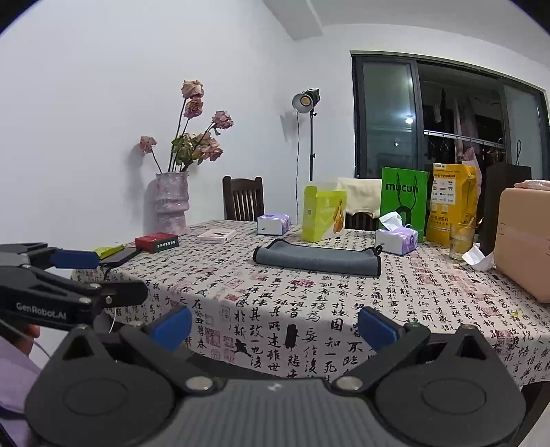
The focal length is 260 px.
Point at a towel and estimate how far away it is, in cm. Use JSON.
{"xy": [363, 193], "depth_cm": 171.5}
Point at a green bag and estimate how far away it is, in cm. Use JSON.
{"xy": [404, 186], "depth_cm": 84.5}
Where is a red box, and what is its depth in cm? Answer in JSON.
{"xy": [155, 242], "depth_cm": 69.6}
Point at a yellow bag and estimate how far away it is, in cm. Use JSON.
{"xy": [453, 202], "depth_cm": 75.9}
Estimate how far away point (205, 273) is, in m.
0.537
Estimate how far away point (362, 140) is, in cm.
222.2
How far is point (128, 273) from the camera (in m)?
0.526
